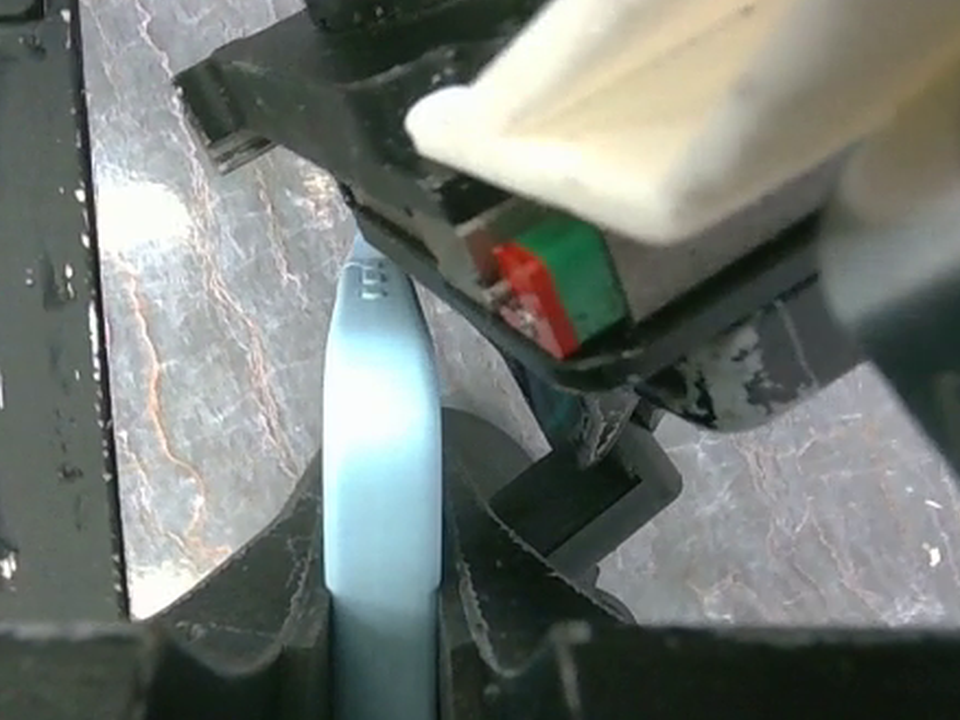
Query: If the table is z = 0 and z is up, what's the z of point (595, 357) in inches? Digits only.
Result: 11.8
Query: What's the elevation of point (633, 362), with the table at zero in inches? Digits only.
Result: 11.8
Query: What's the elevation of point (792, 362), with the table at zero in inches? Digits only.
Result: 11.7
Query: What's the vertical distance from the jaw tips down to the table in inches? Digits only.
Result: 8.1
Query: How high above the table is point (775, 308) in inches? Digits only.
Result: 11.7
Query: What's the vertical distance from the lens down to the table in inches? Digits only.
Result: 14.0
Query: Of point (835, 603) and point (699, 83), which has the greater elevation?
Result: point (699, 83)
